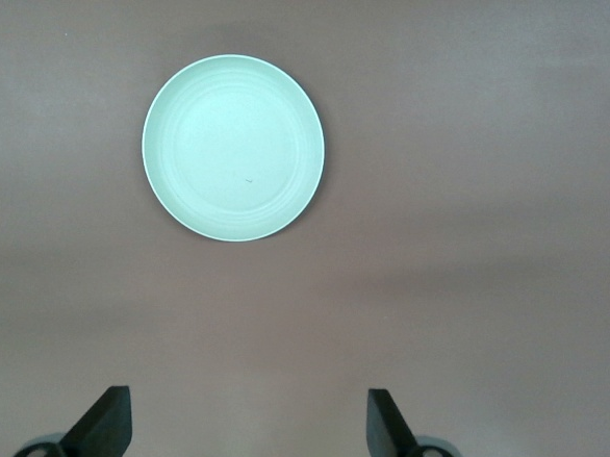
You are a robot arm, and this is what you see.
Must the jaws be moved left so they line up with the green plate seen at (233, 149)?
yes
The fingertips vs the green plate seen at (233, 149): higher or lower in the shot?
lower
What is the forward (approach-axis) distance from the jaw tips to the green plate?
37 centimeters
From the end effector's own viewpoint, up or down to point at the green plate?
up
